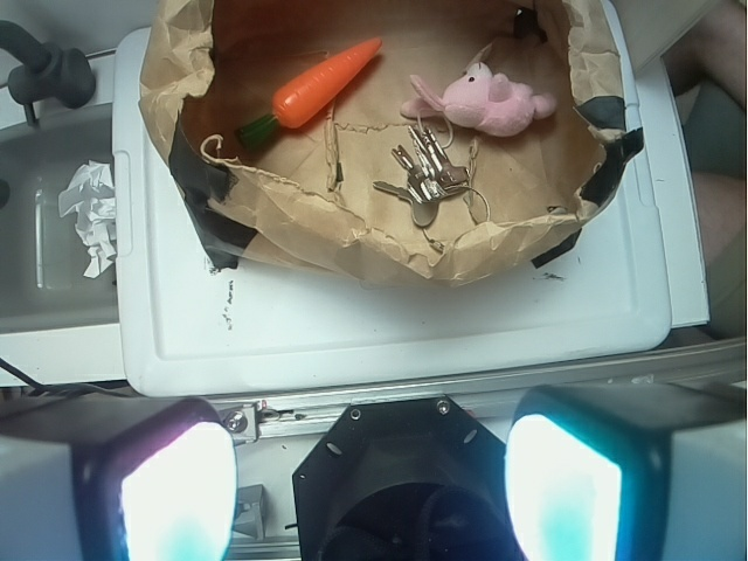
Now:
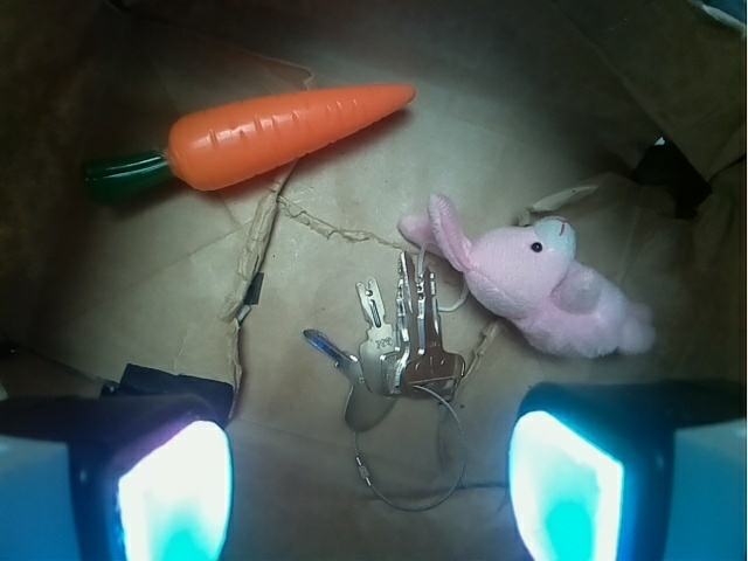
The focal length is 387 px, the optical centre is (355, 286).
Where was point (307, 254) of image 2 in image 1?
[359, 145]
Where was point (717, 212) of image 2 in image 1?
[547, 22]
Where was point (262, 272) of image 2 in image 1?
[340, 162]
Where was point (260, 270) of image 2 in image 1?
[338, 161]
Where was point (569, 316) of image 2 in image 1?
[502, 103]
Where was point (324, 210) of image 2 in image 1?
[359, 120]
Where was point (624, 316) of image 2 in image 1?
[530, 92]
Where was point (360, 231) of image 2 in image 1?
[382, 123]
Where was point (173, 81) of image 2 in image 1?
[254, 86]
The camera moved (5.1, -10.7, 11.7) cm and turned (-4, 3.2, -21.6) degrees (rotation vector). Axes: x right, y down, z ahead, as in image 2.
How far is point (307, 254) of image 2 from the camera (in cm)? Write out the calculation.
Match in image 1: (359, 145)
Lens distortion: small
Without the rotation = (359, 145) rotated by (4, -3.2, 21.6) degrees = (396, 122)
Shift in y = 122 − 254 = -132 px
Pixels from centre = 122 − 286 = -164 px
Depth = (focal length × move down − pixels from centre × move ahead) ÷ shift = (387 × (-10.7) − (-164) × 11.7) ÷ (-132) = (-4140.9 − (-1918.8)) ÷ (-132) = -2222.1 ÷ (-132) = 16.8 cm
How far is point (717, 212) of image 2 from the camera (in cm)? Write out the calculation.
Match in image 1: (547, 22)
Lens distortion: too large to triangulate
Depth ≈ 11.4 cm
